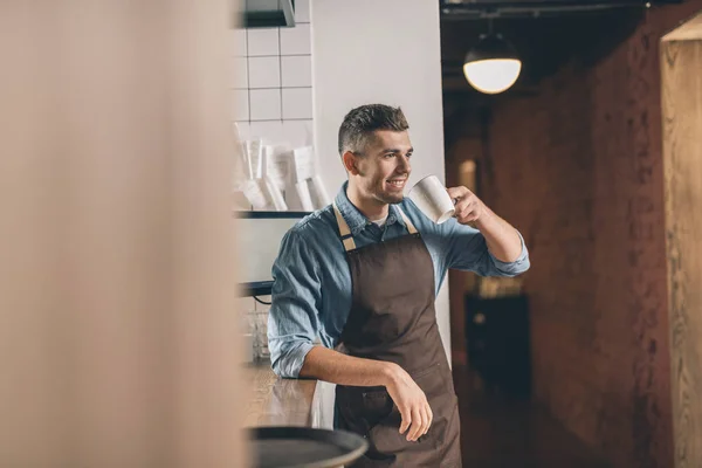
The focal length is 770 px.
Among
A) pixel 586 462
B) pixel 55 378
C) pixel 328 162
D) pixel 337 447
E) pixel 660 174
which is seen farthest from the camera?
pixel 586 462

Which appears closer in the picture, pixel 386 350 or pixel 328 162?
pixel 386 350

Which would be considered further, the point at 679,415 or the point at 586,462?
the point at 586,462

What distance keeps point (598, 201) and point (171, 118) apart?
17.0 ft

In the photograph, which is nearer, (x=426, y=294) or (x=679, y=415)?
(x=426, y=294)

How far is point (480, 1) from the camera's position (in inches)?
166

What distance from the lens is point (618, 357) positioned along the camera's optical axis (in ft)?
16.2

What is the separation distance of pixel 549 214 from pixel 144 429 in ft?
21.0

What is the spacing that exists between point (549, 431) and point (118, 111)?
575 cm

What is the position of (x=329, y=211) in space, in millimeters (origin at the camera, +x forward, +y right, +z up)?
(2406, -68, 71)

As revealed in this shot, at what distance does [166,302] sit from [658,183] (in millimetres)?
4074

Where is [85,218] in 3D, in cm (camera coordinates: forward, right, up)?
(45, -15, 1)

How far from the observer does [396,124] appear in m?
2.37

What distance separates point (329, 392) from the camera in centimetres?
314

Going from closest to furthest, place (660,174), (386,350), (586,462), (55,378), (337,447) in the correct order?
(55,378)
(337,447)
(386,350)
(660,174)
(586,462)

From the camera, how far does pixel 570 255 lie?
602 centimetres

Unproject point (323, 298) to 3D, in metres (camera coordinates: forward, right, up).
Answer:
(2.32, -0.08, -0.20)

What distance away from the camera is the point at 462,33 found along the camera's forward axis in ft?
21.0

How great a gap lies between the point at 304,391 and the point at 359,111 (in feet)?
2.85

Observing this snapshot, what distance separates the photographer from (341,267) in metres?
2.31

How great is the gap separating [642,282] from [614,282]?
55 centimetres

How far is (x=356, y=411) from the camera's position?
2.25m

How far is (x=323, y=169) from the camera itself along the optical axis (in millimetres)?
3289
